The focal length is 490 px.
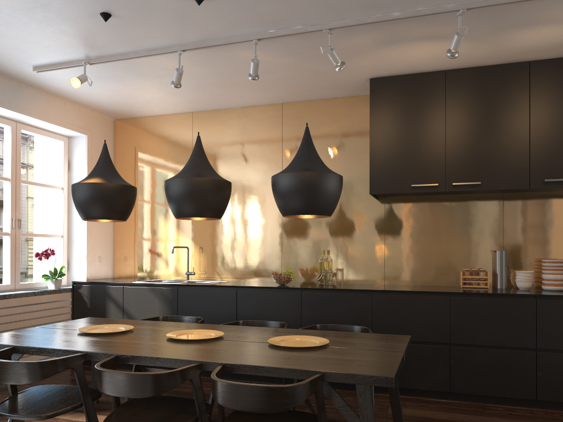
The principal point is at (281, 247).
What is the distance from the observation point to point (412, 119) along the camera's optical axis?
4276 millimetres

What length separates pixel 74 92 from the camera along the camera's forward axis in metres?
4.83

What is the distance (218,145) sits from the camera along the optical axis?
5.40 metres

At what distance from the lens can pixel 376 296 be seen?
4.13 m

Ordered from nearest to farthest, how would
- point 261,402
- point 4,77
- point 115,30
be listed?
1. point 261,402
2. point 115,30
3. point 4,77

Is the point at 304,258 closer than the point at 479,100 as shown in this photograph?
No

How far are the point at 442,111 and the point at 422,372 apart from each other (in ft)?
7.30

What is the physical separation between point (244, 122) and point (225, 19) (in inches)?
78.9

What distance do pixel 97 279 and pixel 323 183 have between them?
11.9ft

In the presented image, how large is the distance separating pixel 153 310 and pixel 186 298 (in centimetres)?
40

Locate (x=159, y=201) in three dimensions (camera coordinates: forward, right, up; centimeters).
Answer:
(564, -142, 54)

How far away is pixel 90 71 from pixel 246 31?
1.63m

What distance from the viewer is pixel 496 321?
384cm

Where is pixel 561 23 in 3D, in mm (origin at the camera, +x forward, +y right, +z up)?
(3344, 1927, 1543)

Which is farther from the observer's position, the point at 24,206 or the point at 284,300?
the point at 24,206

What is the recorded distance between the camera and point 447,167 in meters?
4.18

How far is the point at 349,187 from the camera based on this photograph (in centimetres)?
493

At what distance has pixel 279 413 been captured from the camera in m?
2.40

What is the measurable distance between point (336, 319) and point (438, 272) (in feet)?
3.81

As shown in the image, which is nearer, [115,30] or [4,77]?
[115,30]

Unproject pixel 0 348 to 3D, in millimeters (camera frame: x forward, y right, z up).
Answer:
(2769, -1601, -576)

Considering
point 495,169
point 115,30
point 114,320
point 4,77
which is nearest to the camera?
point 115,30

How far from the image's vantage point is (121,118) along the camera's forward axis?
5809 mm
